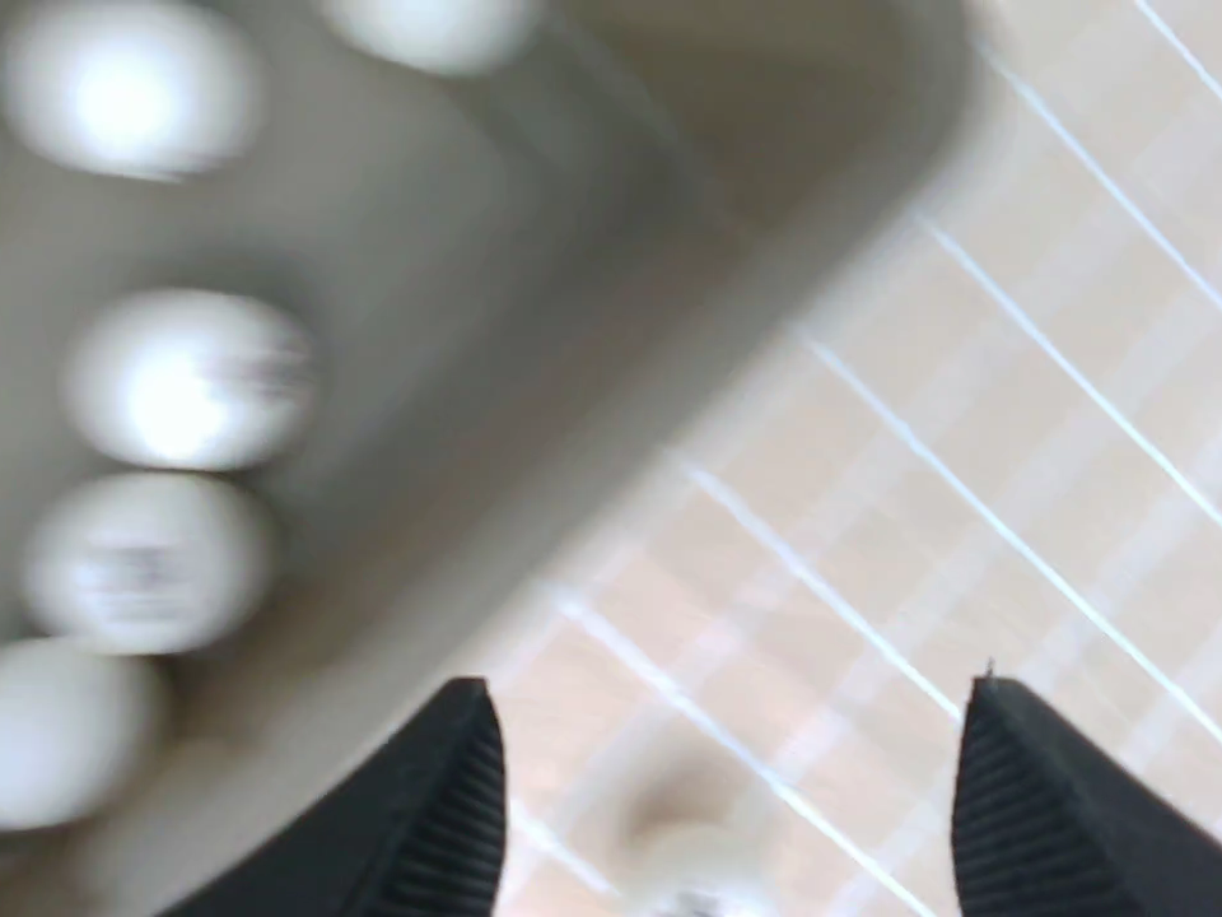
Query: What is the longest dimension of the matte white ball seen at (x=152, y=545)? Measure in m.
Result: 0.058 meters
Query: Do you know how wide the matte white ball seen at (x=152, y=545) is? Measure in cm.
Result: 4.0 centimeters
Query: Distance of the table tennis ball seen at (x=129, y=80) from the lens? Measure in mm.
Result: 239 millimeters
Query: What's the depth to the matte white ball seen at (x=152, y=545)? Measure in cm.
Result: 24.9 centimeters
